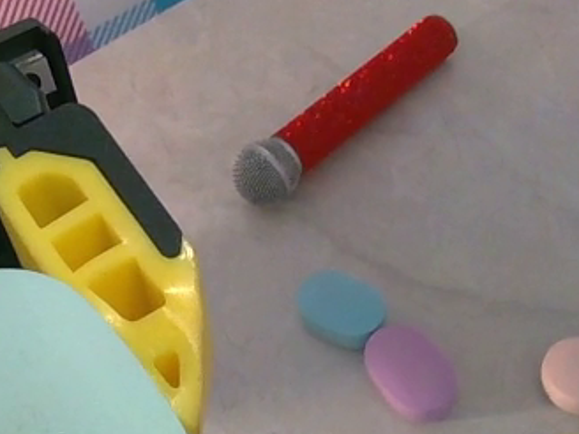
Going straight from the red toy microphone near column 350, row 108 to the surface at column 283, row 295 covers 160 mm.
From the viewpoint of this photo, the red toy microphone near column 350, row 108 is 551 mm away.
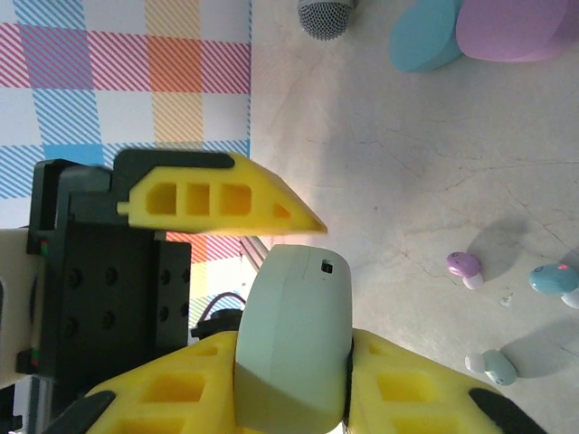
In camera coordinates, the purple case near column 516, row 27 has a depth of 170 mm.
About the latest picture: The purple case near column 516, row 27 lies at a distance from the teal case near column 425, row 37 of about 61 mm.
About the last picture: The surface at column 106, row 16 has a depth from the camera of 548 mm.
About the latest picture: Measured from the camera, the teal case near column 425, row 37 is 223 mm away.
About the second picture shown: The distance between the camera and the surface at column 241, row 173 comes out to 114 mm.
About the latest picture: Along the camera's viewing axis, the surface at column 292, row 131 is 478 mm out.
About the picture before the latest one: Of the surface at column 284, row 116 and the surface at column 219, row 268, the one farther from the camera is the surface at column 284, row 116.
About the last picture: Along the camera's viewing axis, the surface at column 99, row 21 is 546 mm out.
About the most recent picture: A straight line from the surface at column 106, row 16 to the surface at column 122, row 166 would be 572 mm long.
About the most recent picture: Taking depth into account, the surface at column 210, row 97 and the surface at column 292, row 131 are 249 mm apart.
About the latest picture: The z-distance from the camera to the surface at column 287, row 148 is 496 mm.
